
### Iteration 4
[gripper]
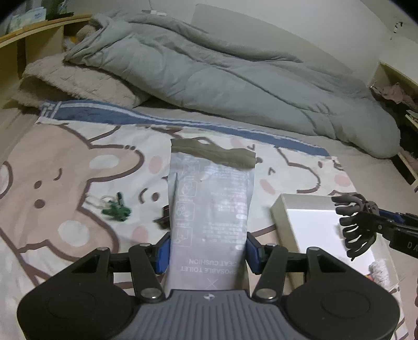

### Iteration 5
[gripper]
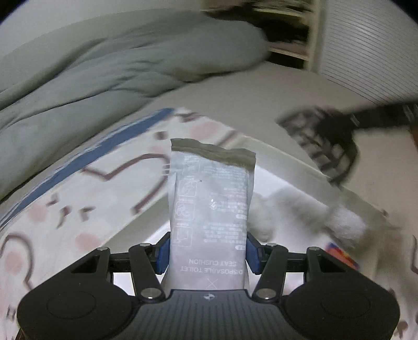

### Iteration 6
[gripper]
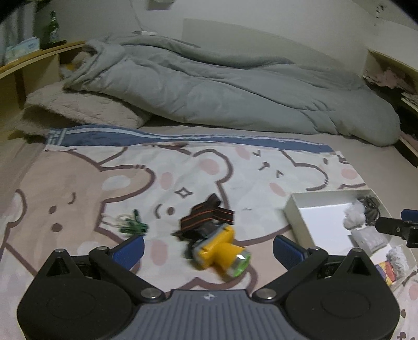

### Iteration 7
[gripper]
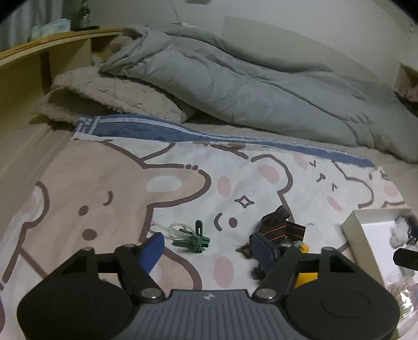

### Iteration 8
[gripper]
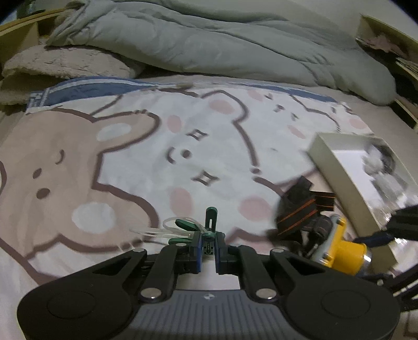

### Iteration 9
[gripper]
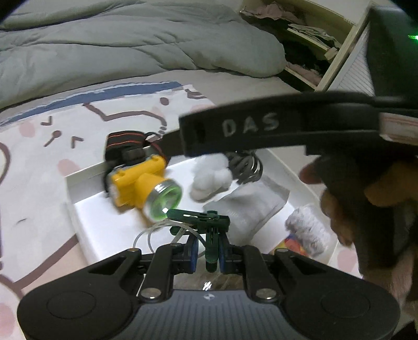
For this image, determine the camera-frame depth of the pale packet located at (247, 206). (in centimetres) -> 26.8 centimeters
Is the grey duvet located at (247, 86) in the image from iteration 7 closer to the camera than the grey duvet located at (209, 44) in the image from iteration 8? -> no
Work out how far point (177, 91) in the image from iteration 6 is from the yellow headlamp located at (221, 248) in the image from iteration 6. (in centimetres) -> 52.2 centimeters
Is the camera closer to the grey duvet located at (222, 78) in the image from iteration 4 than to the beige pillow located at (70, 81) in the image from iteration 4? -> no
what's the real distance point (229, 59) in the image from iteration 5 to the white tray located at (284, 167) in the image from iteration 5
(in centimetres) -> 69.1 centimeters
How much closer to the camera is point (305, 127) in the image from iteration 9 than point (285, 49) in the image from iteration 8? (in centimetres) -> 49.2 centimeters
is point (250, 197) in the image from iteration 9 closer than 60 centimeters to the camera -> yes
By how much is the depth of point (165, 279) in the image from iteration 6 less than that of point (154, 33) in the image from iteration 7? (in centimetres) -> 15.1 centimeters
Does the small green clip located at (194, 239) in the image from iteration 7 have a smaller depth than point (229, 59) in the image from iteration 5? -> yes
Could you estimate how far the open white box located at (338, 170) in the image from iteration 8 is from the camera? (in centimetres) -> 27.3 centimeters
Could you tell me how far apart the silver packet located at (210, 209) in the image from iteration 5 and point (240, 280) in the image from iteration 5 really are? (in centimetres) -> 5.3 centimeters
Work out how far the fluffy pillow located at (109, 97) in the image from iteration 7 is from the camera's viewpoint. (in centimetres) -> 41.5 centimeters
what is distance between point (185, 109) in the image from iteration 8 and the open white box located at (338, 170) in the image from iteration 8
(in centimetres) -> 30.9 centimeters
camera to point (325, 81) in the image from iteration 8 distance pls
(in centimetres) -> 64.9 centimeters
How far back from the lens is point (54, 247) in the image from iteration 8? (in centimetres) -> 17.2 centimeters
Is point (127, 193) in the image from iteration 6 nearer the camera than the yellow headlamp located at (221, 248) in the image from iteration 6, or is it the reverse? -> the yellow headlamp located at (221, 248) in the image from iteration 6
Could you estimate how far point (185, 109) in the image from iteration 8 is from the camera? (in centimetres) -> 36.6 centimeters
